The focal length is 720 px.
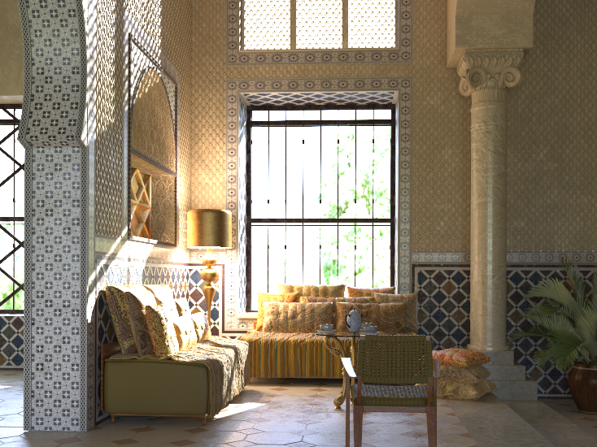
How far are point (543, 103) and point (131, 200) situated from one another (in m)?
7.17

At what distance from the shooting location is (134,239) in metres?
9.56

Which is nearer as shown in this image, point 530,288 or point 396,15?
point 530,288

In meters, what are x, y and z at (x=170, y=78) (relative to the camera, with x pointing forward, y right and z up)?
(11.53, -2.01, 2.26)

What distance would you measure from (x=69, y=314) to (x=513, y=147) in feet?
26.7

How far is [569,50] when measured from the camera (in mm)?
12575

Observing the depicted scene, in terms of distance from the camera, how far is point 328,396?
33.3 feet

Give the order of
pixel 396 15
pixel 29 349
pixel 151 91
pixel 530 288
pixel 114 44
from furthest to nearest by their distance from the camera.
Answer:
1. pixel 396 15
2. pixel 530 288
3. pixel 151 91
4. pixel 114 44
5. pixel 29 349

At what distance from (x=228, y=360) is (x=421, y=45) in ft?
22.4

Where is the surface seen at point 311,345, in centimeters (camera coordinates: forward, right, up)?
(1122, 21, -191)

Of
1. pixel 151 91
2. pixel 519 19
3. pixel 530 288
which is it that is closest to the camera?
pixel 151 91

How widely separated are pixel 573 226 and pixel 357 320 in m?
5.14

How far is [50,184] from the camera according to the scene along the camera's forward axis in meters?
7.94

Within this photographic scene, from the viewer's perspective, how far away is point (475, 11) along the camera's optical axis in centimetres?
1160

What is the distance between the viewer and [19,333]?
42.6ft

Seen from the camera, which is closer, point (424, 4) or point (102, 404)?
point (102, 404)

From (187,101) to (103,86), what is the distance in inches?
166

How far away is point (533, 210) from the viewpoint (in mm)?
12413

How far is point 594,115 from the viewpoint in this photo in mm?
12451

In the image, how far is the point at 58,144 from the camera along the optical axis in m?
7.90

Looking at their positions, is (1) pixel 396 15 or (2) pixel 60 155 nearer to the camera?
(2) pixel 60 155

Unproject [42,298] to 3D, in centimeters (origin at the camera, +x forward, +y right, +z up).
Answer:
(785, -279, -82)

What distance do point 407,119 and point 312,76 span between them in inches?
72.1
